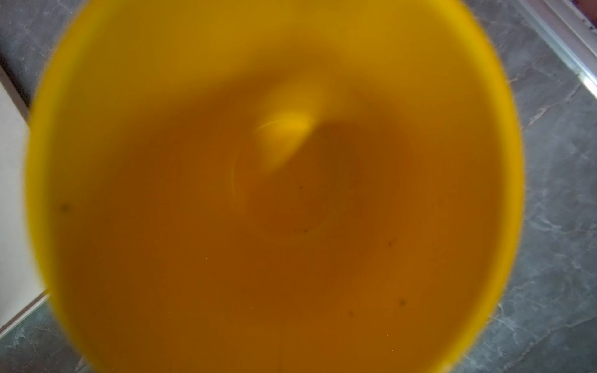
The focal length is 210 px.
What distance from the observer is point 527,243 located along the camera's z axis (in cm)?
14.3

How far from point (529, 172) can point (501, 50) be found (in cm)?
7.8

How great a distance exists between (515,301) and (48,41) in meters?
0.430

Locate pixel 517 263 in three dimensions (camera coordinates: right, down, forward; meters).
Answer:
(0.154, 0.053, 0.144)

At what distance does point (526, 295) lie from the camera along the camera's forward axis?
14.5 centimetres

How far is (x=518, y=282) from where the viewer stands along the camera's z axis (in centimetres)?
14.5

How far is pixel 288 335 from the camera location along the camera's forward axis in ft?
0.232

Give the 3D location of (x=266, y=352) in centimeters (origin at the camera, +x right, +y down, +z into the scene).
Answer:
(-0.8, 4.7, 6.2)

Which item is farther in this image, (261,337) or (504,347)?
(504,347)

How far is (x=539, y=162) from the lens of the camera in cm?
13.9

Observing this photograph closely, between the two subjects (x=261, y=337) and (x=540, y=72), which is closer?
(x=261, y=337)

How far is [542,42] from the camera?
0.134 m

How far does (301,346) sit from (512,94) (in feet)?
0.623

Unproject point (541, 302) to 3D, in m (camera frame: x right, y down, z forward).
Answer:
(0.169, 0.078, 0.144)

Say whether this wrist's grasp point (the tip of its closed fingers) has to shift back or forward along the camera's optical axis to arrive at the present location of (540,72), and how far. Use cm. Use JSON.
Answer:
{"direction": "forward", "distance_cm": 4.1}

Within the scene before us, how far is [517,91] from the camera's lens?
5.43 inches

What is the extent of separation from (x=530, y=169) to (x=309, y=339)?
0.583 ft

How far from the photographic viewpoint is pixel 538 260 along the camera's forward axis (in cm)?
14.2

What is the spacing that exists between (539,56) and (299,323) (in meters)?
0.207

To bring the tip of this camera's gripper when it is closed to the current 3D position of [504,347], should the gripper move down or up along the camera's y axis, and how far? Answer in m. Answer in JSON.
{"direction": "down", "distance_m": 0.061}

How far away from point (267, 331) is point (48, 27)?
0.993 ft

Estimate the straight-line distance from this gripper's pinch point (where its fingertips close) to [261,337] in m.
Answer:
0.031

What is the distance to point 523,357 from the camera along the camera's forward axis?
0.148m
